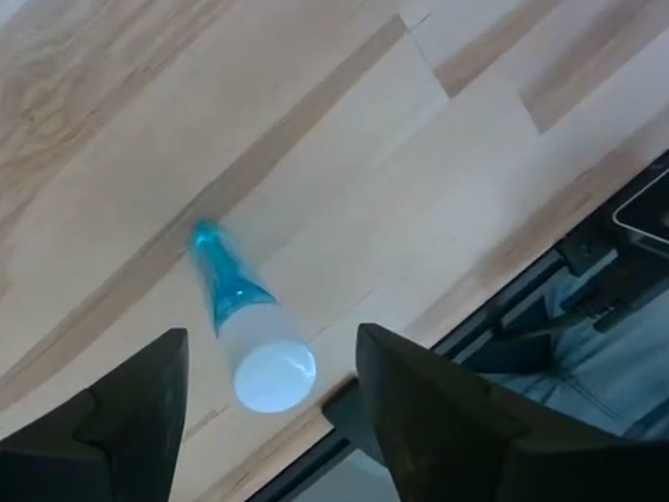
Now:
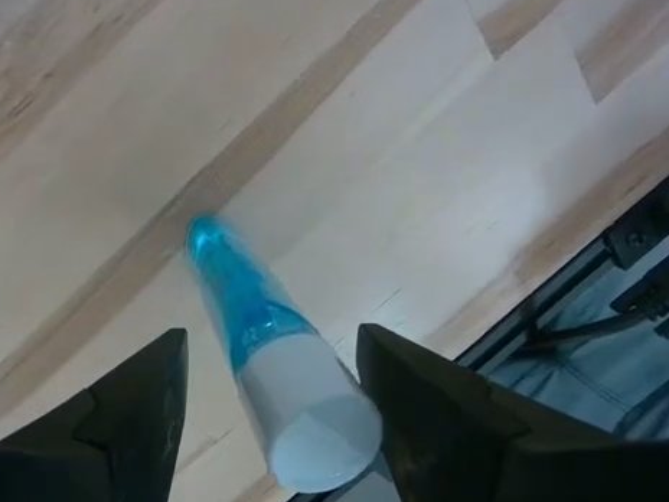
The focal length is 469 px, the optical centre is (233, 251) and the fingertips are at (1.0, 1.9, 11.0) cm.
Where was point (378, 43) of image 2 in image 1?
[351, 87]
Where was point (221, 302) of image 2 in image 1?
[212, 292]
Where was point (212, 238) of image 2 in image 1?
[208, 239]
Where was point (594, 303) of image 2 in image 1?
[549, 304]
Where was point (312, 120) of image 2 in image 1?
[299, 146]
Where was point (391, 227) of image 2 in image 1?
[367, 234]
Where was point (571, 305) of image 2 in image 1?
[531, 305]
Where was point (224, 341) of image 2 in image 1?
[213, 320]
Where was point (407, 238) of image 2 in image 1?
[381, 244]
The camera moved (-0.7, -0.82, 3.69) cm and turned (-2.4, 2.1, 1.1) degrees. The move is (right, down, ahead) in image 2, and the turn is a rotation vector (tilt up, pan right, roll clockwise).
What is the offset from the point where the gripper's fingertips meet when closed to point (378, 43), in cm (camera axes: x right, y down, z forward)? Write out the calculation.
Same point in image 1: (351, 87)
Lens distortion: small
Corrected for the turn = (351, 87) rotated by (2.4, -2.1, -1.1) degrees = (331, 64)
Parallax in x = 331 − 378 = -47 px
Pixels from centre = 331 − 233 = 98 px
Depth = (focal length × move right − pixels from centre × move ahead) / parallax = (469 × (-0.7) − 98 × 3.69) / (-47) = (-328.3 − 361.62) / (-47) = -689.92 / (-47) = 14.7 cm
Right of the camera = (x − centre x) × depth / focal length = (378 − 233) × 14.7 / 469 = 4.5 cm
Down from the camera = (y − centre y) × depth / focal length = (43 − 251) × 14.7 / 469 = -6.5 cm
From the fingertips = (right, down, depth) − fingertips = (4.5, -6.5, 14.7) − (1.0, 1.9, 11.0) = (3.5, -8.4, 3.7) cm
Between the fingers? no
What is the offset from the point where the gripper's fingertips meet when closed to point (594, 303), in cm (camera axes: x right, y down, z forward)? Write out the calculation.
Same point in image 1: (549, 304)
Lens distortion: small
Corrected for the turn = (549, 304) rotated by (2.4, -2.1, -1.1) degrees = (524, 277)
Parallax in x = 524 − 594 = -70 px
Pixels from centre = 524 − 233 = 291 px
Depth = (focal length × move right − pixels from centre × move ahead) / parallax = (469 × (-0.7) − 291 × 3.69) / (-70) = (-328.3 − 1073.79) / (-70) = -1402.09 / (-70) = 20.0 cm
Right of the camera ≈ 15.6 cm
Down from the camera ≈ 2.3 cm
From the fingertips = (right, down, depth) − fingertips = (15.6, 2.3, 20.0) − (1.0, 1.9, 11.0) = (14.6, 0.4, 9.0) cm
Between the fingers? no
